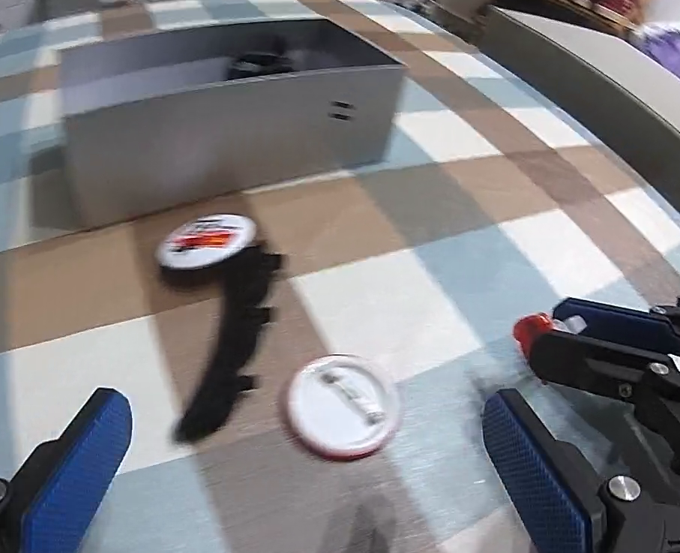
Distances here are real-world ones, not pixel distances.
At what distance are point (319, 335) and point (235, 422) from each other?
51 mm

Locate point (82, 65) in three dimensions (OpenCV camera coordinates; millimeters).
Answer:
(-149, -125, 220)

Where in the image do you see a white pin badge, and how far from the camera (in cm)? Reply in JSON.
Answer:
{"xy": [342, 416], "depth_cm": 16.0}

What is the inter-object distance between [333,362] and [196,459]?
6.2cm

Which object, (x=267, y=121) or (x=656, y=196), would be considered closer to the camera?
(x=267, y=121)

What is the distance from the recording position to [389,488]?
0.146m

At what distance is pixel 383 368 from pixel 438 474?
48 millimetres

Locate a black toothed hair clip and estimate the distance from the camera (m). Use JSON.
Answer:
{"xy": [234, 344], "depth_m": 0.166}

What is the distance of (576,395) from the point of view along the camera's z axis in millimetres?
184

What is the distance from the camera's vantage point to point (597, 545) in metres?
0.060

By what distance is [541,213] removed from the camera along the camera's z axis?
0.274 metres

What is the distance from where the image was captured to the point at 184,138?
0.643 feet

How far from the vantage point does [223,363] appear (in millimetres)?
159

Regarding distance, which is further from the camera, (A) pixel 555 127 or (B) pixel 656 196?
(A) pixel 555 127

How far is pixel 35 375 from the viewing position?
14.8cm

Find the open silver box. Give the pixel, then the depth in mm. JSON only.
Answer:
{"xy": [230, 141], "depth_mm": 211}

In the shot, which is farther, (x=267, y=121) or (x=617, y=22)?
(x=617, y=22)

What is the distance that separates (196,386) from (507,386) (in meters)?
0.126

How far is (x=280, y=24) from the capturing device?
0.272m

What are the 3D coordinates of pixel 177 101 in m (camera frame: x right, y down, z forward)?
(-0.069, -0.076, 0.181)
